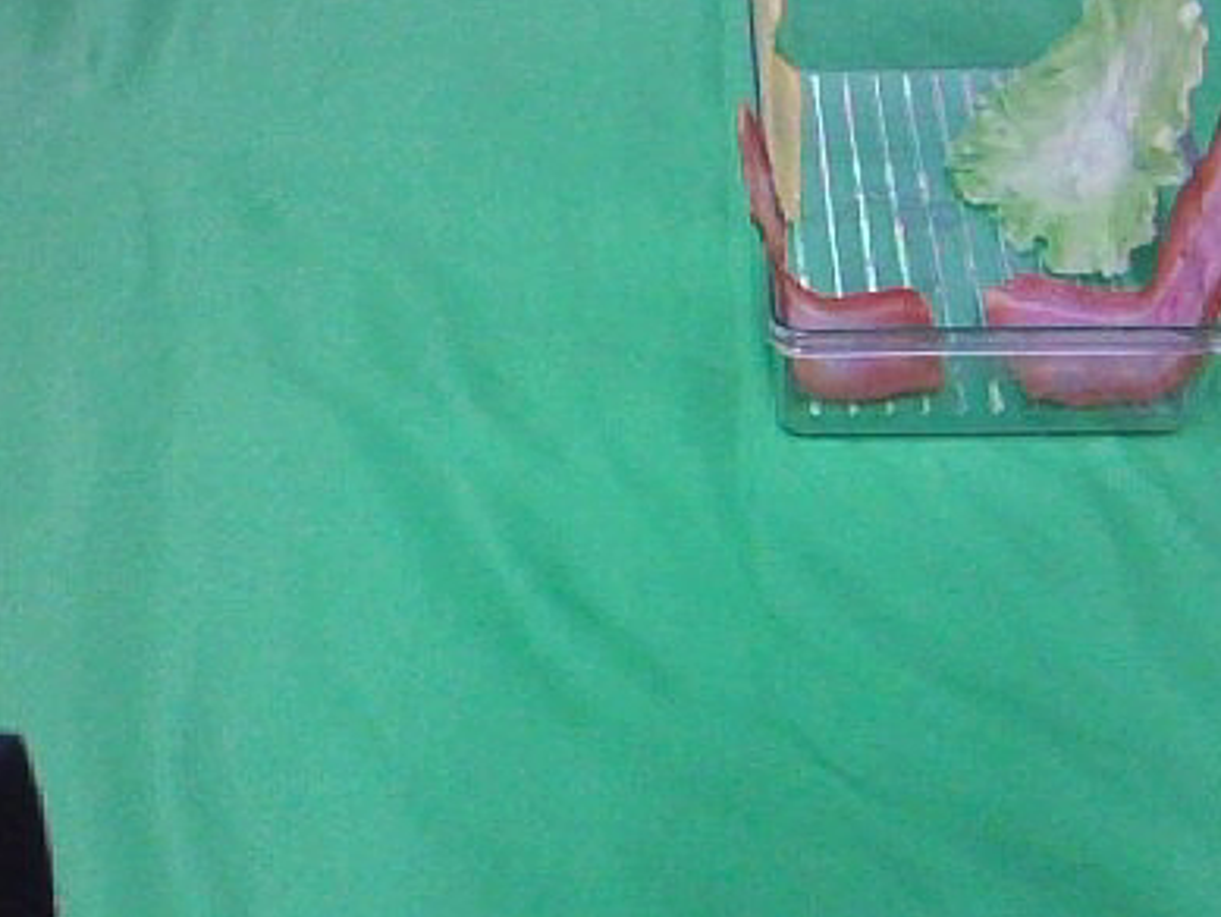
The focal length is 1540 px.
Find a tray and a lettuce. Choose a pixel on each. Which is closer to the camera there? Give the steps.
Tray: at (908, 23), depth ≈ 58.8 cm
Lettuce: at (1068, 149), depth ≈ 52.6 cm
Compare the depths: 52.6 < 58.8
Closer to the camera: lettuce
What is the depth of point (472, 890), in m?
0.37
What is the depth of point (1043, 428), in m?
0.46
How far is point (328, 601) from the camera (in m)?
0.42
